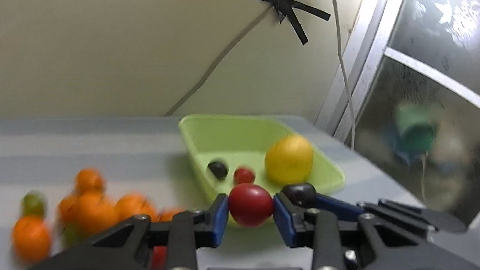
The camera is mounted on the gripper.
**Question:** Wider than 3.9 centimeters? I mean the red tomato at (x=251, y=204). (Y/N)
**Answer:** N

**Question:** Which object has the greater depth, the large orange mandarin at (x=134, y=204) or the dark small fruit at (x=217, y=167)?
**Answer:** dark small fruit

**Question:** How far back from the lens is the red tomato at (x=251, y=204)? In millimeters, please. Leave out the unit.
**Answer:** 137

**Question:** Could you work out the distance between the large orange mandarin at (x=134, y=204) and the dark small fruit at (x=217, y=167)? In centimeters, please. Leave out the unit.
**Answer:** 12.1

